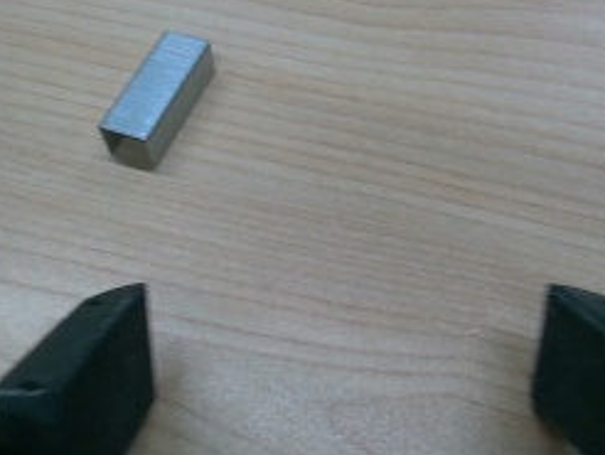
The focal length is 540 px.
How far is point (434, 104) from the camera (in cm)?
13.6
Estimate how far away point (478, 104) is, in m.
0.135
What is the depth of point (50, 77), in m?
0.143
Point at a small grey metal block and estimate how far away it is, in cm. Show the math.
Position in the image: (151, 109)
Edge pixels: (132, 81), (186, 115)
Apparent size = sqrt((186 - 132)^2 + (115 - 81)^2) = 64 px
True size: about 1.5 cm
Depth = focal length * true size / apparent size = 540 * 1.5 / 64 = 12.7 cm
